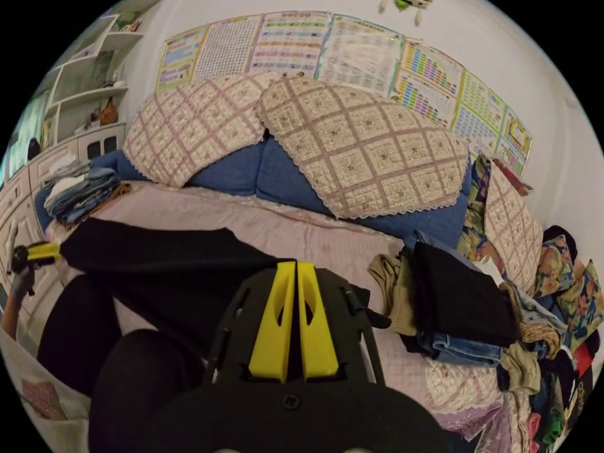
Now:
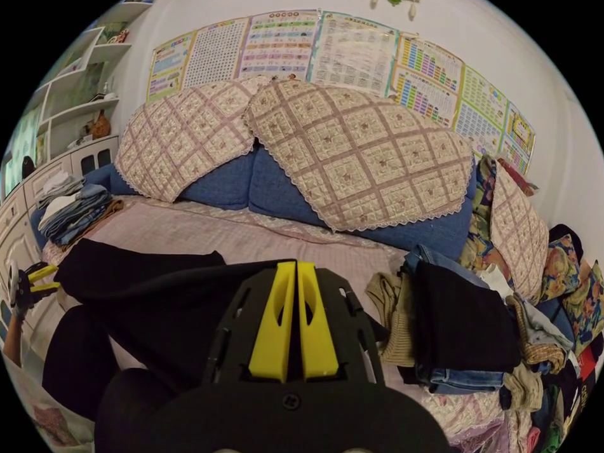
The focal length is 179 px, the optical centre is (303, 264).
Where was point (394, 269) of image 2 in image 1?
[394, 254]
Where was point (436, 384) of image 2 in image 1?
[438, 351]
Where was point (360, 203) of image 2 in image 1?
[362, 192]
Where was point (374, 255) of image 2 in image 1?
[374, 240]
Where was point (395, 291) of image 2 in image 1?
[395, 270]
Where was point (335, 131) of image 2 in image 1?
[341, 126]
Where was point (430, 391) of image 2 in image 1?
[432, 358]
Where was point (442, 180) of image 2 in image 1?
[438, 174]
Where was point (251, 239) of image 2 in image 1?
[260, 220]
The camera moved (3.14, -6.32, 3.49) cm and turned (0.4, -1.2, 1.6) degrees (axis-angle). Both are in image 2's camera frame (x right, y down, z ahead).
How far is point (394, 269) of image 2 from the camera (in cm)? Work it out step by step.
Same point in image 1: (394, 254)
Lens distortion: too large to triangulate
Estimated depth ≈ 61.9 cm
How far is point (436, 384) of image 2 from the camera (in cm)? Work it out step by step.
Same point in image 1: (438, 351)
Lens distortion: too large to triangulate
Estimated depth ≈ 25.2 cm
